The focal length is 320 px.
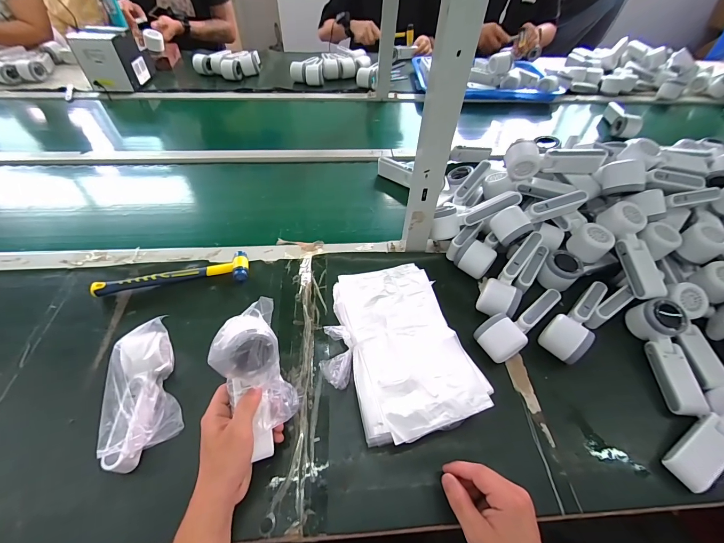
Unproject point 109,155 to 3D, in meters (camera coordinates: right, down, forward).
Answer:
(-1.470, -0.673, 1.887)

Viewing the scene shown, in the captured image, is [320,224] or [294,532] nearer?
[294,532]

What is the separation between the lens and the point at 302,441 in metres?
0.415

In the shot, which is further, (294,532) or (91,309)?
(91,309)

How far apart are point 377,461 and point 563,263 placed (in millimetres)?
437

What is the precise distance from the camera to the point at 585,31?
170.6 centimetres

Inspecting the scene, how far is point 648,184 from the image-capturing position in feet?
1.899

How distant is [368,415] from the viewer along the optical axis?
399 mm

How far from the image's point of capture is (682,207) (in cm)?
61.3

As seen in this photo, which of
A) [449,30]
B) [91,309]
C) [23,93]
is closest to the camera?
[449,30]

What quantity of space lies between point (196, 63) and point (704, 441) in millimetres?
1527

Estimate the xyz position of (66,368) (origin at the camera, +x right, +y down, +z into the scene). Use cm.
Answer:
(-42.7, 14.0, 46.9)

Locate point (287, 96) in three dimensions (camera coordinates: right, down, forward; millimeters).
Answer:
(-239, -558, 1035)

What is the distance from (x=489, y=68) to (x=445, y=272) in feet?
2.810

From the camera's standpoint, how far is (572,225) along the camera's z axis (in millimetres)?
583

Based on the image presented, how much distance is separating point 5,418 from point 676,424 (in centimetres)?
89.7

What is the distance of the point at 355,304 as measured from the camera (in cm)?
47.4

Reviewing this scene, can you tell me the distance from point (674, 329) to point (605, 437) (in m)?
0.198

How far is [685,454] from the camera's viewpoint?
0.406m

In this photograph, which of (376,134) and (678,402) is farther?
(376,134)

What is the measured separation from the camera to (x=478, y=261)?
0.562m

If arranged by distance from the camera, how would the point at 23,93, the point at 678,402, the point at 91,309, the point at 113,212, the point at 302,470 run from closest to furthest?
the point at 302,470 → the point at 678,402 → the point at 91,309 → the point at 113,212 → the point at 23,93

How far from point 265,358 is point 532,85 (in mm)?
1227
